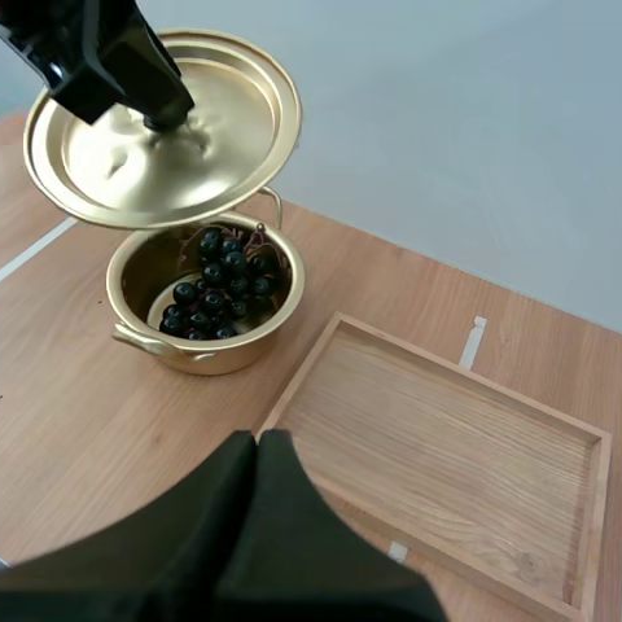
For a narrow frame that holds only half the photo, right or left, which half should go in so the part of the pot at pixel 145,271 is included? Left.
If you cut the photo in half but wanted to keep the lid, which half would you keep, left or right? Left.
